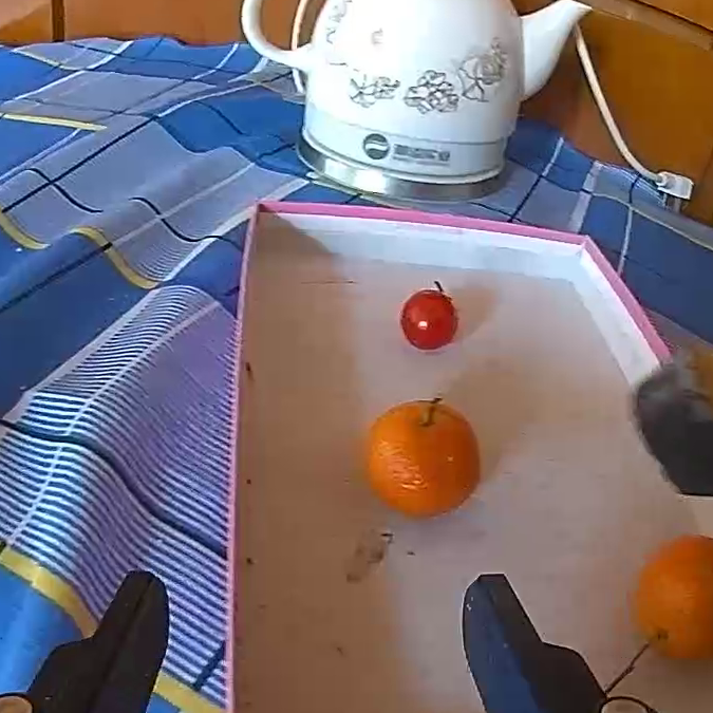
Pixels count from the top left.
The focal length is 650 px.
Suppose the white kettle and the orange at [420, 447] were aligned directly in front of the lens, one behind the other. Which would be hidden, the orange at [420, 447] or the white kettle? the white kettle
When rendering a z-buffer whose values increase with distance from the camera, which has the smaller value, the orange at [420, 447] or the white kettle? the orange
